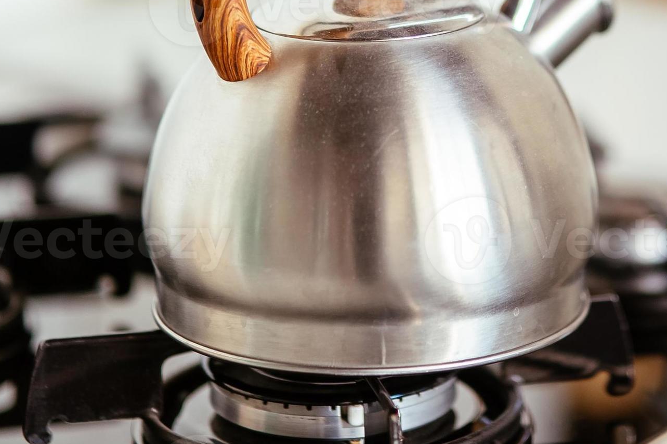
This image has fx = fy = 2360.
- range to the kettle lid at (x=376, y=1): 941 mm
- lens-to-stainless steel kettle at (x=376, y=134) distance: 894 mm
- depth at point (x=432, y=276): 893 mm
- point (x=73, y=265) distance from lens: 1124 mm
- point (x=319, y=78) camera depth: 905 mm
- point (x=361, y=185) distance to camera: 890 mm
